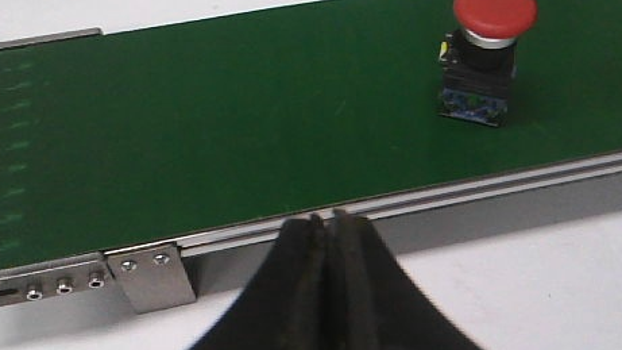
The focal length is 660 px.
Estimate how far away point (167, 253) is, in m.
0.322
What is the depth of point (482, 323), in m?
0.362
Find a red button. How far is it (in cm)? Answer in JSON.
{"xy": [495, 10], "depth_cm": 31.7}
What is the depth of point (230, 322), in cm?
8.2
